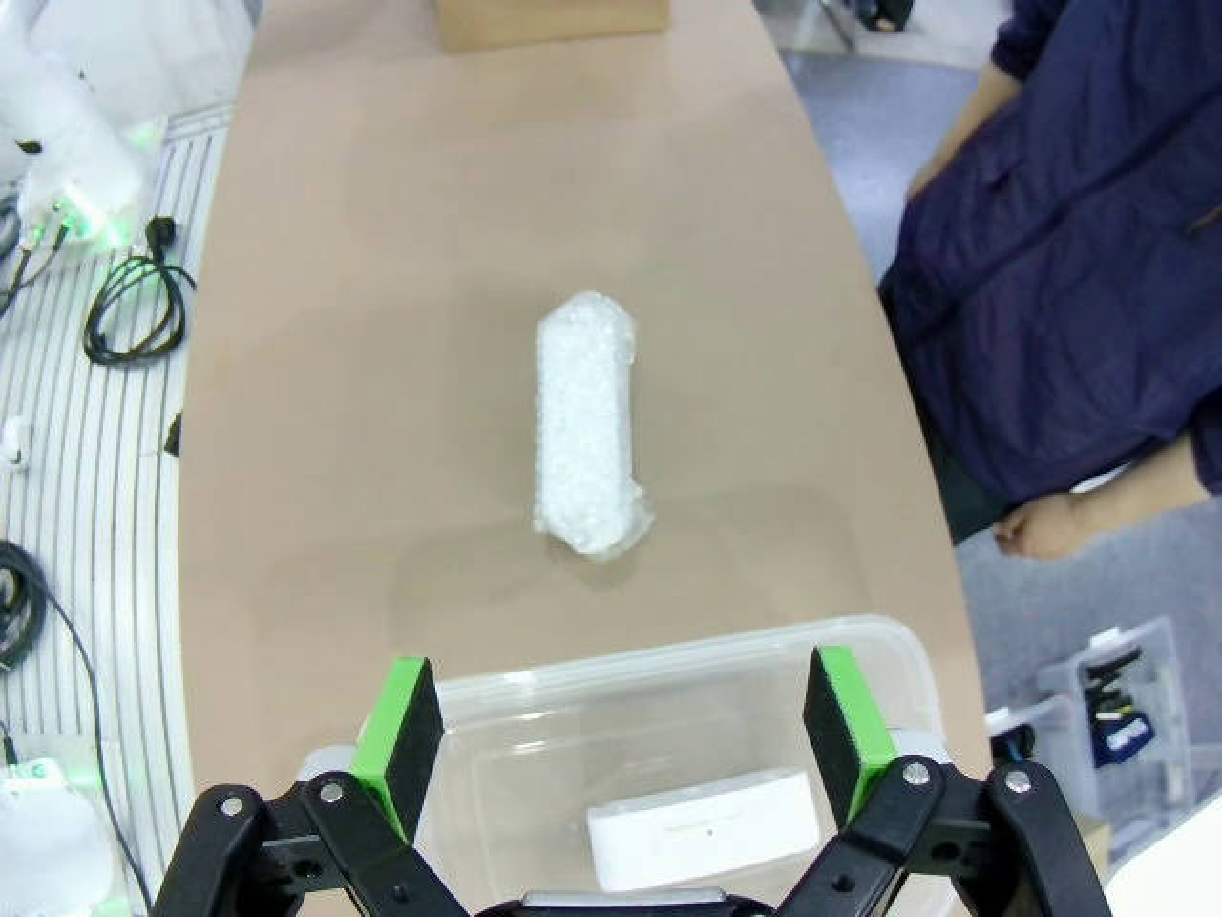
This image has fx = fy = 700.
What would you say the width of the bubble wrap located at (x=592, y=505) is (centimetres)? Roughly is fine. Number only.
6
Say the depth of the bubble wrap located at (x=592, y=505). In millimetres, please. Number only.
411
